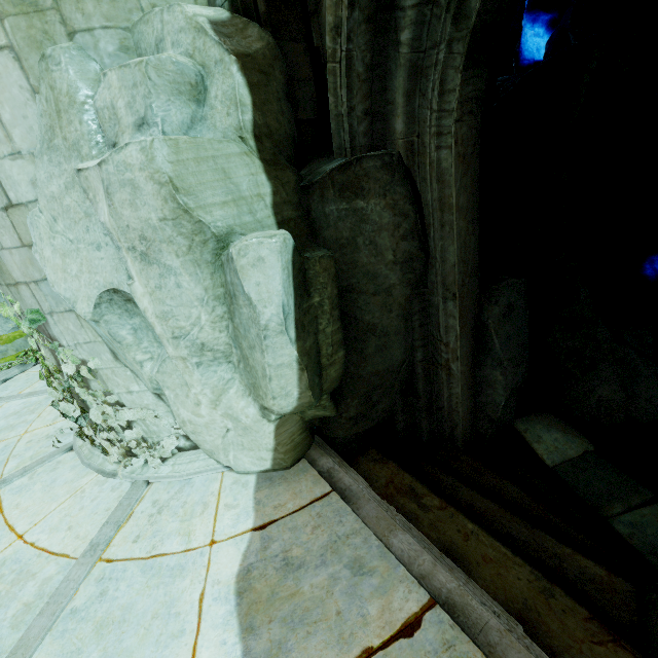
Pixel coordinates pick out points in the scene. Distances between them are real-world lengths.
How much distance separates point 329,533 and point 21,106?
16.2 ft

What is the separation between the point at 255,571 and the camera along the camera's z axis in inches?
125

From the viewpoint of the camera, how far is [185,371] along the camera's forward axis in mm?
3443

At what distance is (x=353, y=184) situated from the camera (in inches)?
125

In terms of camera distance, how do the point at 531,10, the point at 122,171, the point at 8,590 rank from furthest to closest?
the point at 531,10 > the point at 8,590 > the point at 122,171

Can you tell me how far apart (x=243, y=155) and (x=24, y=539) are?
521 cm

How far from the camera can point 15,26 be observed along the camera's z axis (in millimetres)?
2697

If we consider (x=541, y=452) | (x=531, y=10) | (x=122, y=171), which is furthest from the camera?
(x=531, y=10)

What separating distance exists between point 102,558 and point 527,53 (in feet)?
39.7

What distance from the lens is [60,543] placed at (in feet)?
12.8

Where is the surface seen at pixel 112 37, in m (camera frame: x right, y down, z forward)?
(-1.88, -2.53, 2.86)

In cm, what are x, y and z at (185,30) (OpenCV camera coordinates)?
(-120, -250, 275)

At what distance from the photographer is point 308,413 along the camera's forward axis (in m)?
4.11

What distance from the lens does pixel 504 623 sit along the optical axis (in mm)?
2498

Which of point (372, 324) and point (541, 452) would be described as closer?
point (372, 324)

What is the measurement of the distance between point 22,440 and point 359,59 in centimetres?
804

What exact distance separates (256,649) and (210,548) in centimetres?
110

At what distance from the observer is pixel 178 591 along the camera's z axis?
3.14 meters

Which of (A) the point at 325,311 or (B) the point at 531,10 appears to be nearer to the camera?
(A) the point at 325,311

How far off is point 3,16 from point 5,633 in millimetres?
5443

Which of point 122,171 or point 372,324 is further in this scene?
point 372,324

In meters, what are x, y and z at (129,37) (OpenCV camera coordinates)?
(-1.76, -2.57, 2.90)

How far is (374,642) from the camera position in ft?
8.32
